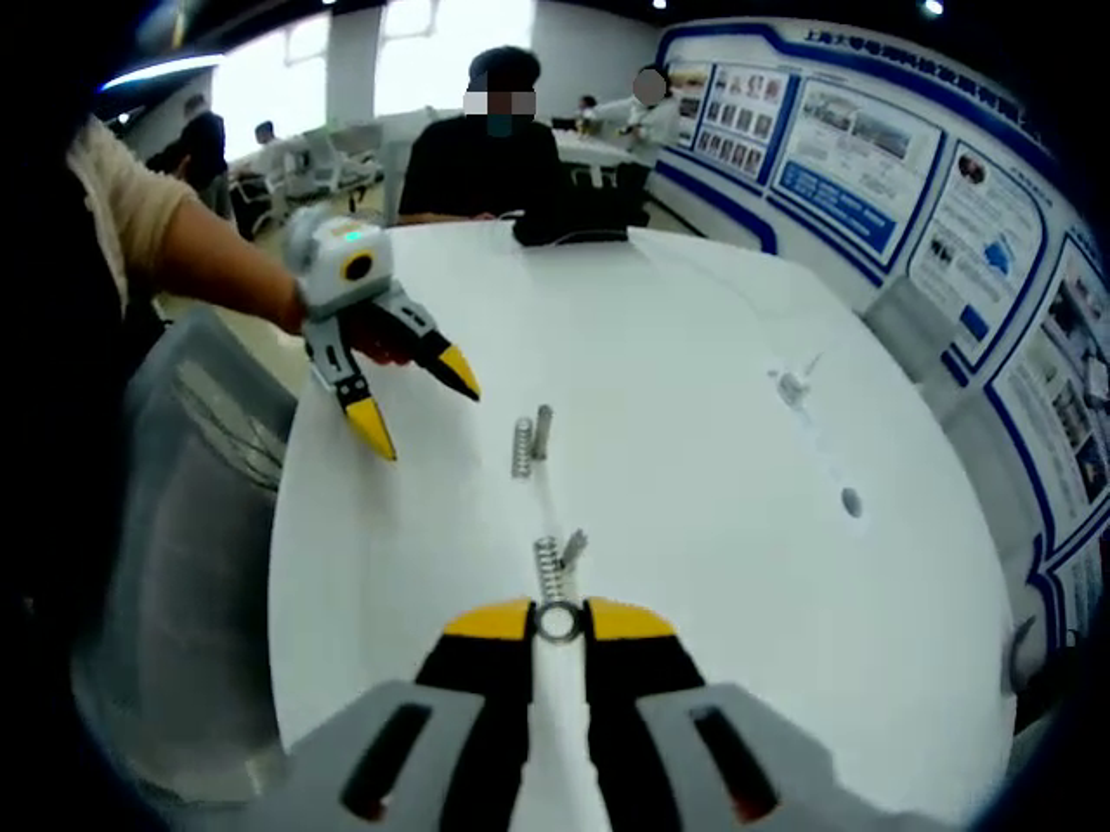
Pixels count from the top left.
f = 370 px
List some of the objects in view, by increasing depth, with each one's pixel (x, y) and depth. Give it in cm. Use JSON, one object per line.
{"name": "metal bolt", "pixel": [576, 543], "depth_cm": 21.4}
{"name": "metal spring", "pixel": [547, 553], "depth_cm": 26.1}
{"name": "metal bolt", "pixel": [545, 413], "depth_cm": 27.2}
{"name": "metal spring", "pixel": [522, 444], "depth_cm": 31.4}

